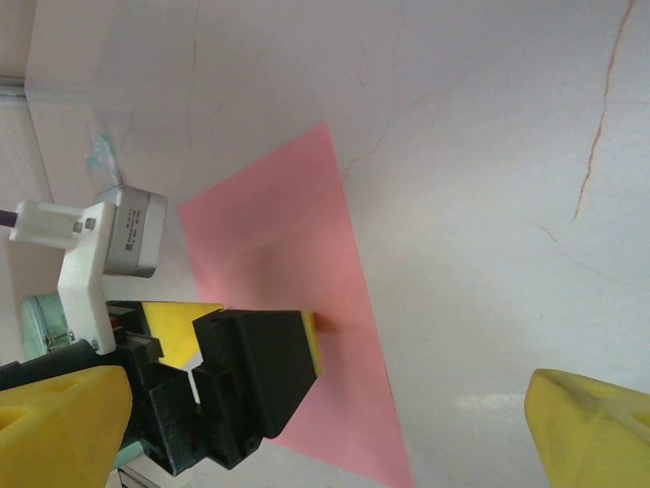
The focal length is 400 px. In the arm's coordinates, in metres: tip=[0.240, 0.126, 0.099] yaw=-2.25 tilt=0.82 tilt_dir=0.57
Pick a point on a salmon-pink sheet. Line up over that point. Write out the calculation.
Salmon-pink sheet: pixel (295, 244)
Where the gripper would land: (492, 294)
Error right in the picture ≈ -0.118 m
Error up in the picture ≈ 0.000 m
Picture right, in the arm's axes = (cos(yaw), sin(yaw)) = (cos(-2.25), sin(-2.25)) = (-0.628, -0.778)
Picture up, in the arm's axes = (-sin(yaw), cos(yaw)) = (0.778, -0.628)
Move = error right × picture right + error up × picture up = -0.118 × (-0.628, -0.778) + 0.000 × (0.778, -0.628) = (0.074, 0.092) m
Target = tip + move = (0.240, 0.126) + (0.074, 0.092) = (0.314, 0.218) m
Length of the move = √(0.074² + 0.092²) = 0.118 m
Lined up before the move (within 0.02 m)? 0.118 ≥ 0.02, so no
